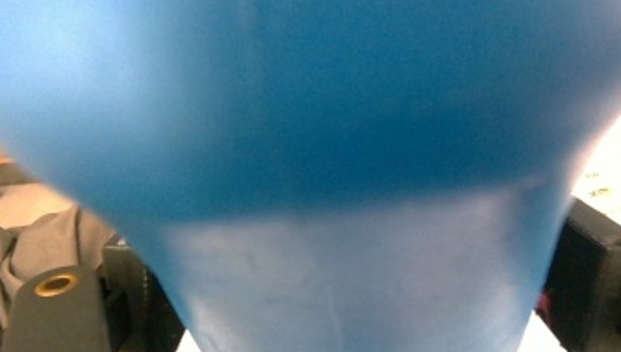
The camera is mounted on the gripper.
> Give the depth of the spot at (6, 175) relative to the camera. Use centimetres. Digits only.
139.7
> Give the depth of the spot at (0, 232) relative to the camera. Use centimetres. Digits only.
36.6
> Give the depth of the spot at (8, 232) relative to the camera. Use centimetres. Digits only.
38.1
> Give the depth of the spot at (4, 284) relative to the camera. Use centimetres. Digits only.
33.3
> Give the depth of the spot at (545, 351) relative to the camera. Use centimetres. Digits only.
14.9
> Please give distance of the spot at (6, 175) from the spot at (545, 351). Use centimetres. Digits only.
169.0
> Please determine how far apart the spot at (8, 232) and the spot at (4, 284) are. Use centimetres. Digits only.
6.8
